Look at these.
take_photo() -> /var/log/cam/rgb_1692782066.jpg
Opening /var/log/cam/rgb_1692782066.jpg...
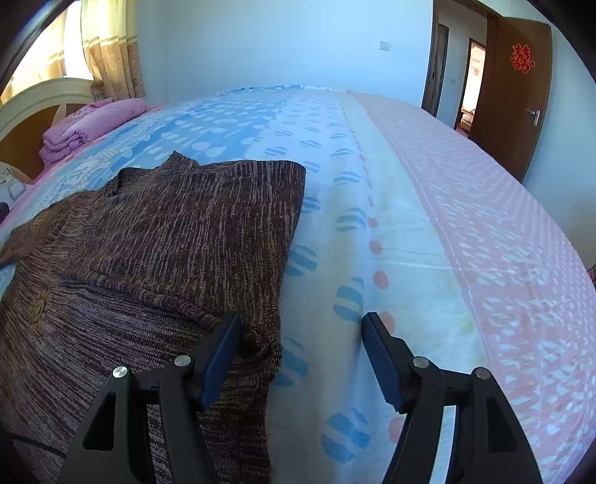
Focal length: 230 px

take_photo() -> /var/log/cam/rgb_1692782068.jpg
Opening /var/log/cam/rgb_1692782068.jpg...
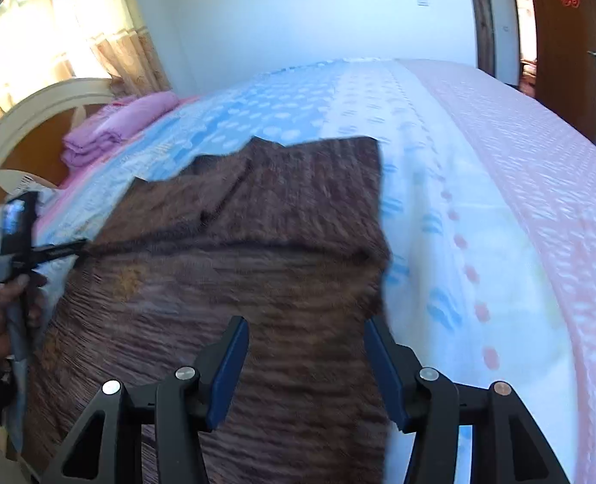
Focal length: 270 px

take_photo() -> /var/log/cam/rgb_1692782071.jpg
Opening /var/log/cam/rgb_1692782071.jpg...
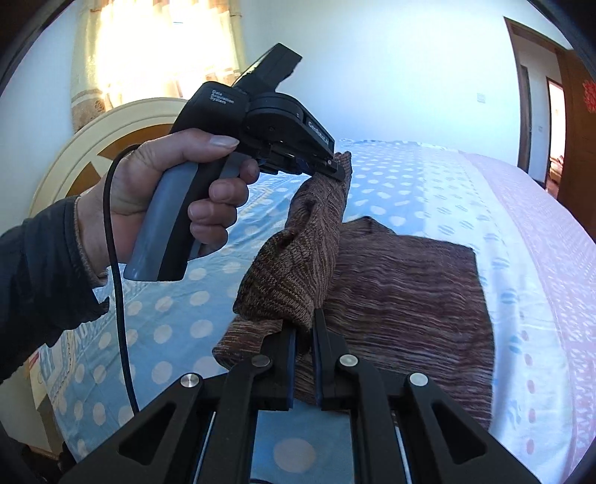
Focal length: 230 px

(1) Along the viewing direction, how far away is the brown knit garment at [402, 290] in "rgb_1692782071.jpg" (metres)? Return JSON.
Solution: {"value_m": 0.23}
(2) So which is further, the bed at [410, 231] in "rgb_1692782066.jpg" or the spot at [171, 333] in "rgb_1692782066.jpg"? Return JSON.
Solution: {"value": "bed at [410, 231] in \"rgb_1692782066.jpg\""}
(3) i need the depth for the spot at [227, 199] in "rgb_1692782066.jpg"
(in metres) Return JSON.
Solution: {"value_m": 0.19}
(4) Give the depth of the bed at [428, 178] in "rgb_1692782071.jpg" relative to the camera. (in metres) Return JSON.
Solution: {"value_m": 0.54}
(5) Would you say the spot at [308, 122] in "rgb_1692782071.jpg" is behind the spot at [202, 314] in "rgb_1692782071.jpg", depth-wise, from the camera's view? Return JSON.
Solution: {"value": false}
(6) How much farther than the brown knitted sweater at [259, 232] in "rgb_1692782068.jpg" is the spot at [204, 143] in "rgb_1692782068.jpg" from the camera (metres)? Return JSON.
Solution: {"value_m": 0.27}
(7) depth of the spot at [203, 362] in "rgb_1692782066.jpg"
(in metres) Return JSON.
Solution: {"value_m": 0.07}
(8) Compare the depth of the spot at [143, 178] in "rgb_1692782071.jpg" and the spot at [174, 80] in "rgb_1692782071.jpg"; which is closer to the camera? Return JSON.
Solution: {"value": "spot at [143, 178] in \"rgb_1692782071.jpg\""}
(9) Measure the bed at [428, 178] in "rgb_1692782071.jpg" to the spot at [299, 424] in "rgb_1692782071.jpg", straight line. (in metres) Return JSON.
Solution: {"value_m": 0.64}
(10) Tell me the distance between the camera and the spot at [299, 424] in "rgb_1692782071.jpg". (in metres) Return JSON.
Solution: {"value_m": 0.14}
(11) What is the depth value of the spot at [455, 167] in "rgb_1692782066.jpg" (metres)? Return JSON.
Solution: {"value_m": 0.30}
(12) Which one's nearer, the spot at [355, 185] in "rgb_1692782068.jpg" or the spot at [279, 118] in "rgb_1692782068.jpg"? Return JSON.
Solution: {"value": "spot at [355, 185] in \"rgb_1692782068.jpg\""}
